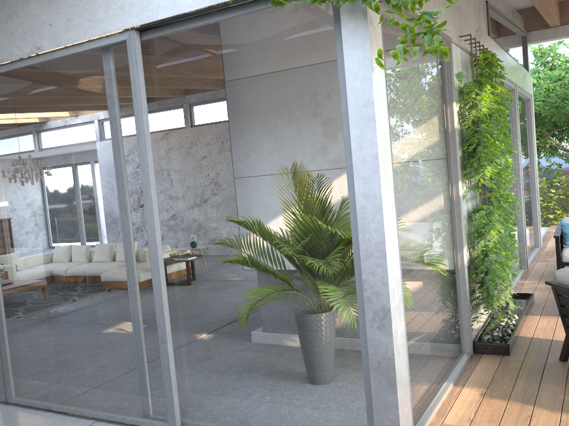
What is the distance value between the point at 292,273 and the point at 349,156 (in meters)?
0.80

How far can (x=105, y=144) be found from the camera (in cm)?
401

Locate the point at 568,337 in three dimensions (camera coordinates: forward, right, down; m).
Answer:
(4.57, 2.24, 0.99)

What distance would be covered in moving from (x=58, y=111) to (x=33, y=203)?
763 millimetres

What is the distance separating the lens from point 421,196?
12.9 ft

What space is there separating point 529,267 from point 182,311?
6.25m

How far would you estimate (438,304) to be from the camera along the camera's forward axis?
13.7 feet

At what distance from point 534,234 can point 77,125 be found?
8.09 metres

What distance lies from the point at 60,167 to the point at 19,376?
1.82m

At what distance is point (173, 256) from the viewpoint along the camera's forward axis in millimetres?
3929

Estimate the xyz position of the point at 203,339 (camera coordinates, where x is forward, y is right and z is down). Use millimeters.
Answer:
(3874, -545, 851)

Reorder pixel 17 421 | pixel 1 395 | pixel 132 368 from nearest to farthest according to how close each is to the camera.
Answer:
pixel 132 368 → pixel 17 421 → pixel 1 395

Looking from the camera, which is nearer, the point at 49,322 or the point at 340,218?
the point at 340,218

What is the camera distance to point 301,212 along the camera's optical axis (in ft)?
11.2

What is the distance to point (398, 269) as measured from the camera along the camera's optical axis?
3.25 metres

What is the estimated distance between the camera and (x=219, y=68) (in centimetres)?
360

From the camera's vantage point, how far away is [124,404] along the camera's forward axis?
13.7 ft

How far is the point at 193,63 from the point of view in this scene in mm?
3689

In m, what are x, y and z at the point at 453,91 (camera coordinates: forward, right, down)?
(4.76, 1.39, -1.00)

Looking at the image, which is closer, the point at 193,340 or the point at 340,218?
the point at 340,218

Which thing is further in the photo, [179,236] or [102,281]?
[102,281]

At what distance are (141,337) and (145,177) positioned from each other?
1126 millimetres

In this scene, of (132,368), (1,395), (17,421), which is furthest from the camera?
(1,395)
